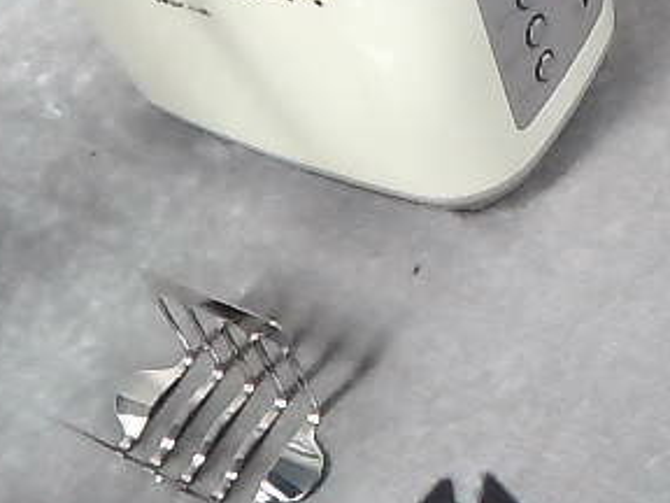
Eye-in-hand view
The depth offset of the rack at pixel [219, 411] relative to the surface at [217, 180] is -8.0 cm.
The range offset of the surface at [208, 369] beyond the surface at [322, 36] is 8.6 cm.
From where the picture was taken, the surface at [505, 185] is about 47.2 cm away.
